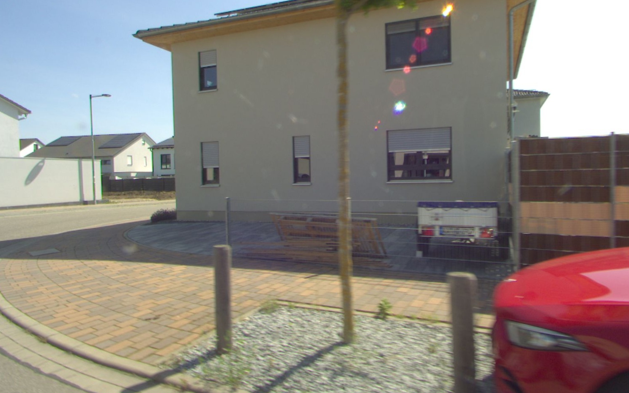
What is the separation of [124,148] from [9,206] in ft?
142

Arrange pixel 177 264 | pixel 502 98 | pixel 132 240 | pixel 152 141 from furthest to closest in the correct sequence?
pixel 152 141 > pixel 132 240 > pixel 502 98 > pixel 177 264

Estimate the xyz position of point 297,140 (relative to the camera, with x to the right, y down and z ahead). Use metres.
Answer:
(-0.47, -1.57, 12.01)

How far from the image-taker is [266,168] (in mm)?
12391

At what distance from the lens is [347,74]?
3.49 meters

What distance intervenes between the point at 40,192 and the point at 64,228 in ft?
38.0

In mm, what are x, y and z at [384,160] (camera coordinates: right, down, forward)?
(1880, -920, 10985)

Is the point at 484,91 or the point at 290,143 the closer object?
the point at 484,91

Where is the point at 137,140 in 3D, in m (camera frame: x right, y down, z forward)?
(-27.35, -8.36, 65.90)

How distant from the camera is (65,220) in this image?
16.7 metres

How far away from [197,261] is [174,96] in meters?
7.71

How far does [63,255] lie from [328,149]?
6648 millimetres

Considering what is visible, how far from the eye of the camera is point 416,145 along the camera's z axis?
10.6m

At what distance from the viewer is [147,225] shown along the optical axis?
1344 centimetres

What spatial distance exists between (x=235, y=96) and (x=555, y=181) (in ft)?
31.9

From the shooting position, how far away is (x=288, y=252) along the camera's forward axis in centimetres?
727

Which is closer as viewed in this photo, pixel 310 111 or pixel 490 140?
pixel 490 140

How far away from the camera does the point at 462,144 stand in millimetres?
10112

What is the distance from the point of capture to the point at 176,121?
13.6 metres

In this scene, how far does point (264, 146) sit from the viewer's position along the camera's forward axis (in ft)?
40.6

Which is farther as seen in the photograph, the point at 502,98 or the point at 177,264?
the point at 502,98

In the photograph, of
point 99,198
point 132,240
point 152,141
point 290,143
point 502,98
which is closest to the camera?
point 502,98

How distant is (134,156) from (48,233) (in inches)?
2206
